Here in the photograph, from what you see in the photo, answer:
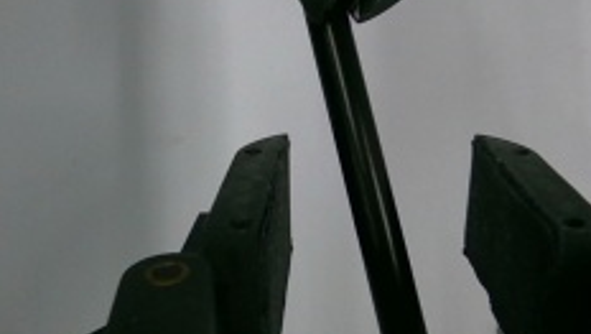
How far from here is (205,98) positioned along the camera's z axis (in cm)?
18.4

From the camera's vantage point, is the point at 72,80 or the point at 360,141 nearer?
the point at 360,141

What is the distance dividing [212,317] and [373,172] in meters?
0.039

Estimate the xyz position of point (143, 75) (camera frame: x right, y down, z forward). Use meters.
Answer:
(-0.047, -0.029, 0.177)

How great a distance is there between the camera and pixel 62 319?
0.164m

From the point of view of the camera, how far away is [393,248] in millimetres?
89

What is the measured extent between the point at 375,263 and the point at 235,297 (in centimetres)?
2.6

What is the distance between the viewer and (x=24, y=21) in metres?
0.164

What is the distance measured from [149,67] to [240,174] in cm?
10.2

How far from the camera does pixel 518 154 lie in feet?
0.292

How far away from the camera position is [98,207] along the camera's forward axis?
170 millimetres

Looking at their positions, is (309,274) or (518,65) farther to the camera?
(518,65)

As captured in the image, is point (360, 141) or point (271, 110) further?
point (271, 110)

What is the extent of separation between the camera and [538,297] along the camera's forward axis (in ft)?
0.240

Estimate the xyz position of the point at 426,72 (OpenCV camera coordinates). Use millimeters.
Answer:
(53, -38, 219)

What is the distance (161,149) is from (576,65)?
195 millimetres

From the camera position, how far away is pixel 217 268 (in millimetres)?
72

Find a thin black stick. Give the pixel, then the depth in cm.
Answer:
(373, 212), 9.0 cm
